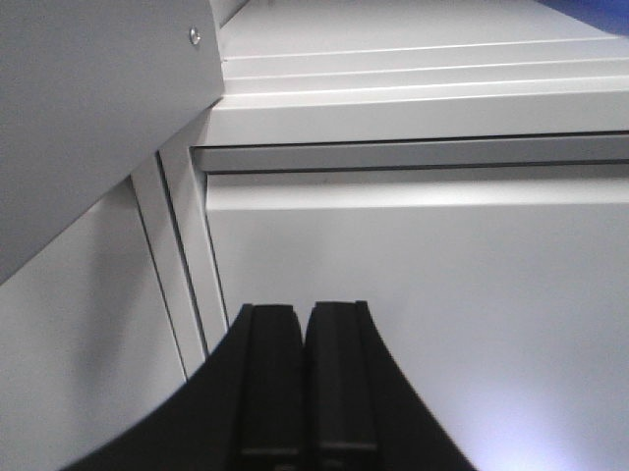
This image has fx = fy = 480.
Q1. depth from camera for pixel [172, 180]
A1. 303 mm

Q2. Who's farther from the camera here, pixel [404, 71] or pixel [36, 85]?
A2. Pixel [404, 71]

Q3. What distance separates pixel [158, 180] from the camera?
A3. 305 mm

